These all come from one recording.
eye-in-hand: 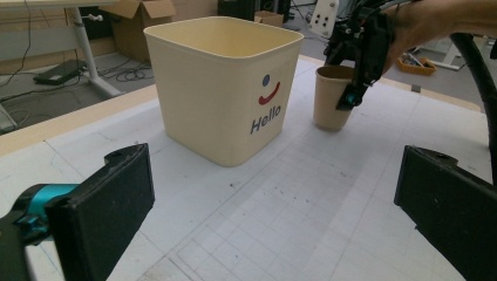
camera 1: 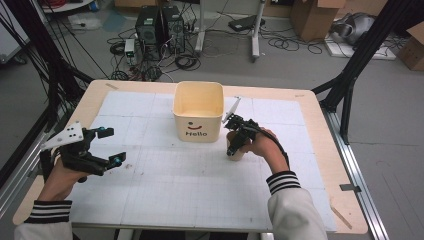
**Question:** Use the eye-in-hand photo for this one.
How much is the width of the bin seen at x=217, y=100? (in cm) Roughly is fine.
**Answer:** 18 centimetres.

